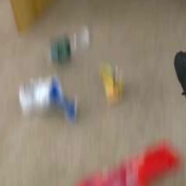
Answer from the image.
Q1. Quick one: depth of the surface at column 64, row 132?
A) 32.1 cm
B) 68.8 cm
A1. B

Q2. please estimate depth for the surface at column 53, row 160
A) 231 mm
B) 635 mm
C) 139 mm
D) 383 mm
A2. B

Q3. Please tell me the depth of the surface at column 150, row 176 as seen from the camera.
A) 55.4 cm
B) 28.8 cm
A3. A

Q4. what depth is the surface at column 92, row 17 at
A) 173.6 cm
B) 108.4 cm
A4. B

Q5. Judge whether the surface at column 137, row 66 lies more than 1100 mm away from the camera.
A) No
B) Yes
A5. A

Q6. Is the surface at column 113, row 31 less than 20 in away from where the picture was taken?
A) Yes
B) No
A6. B

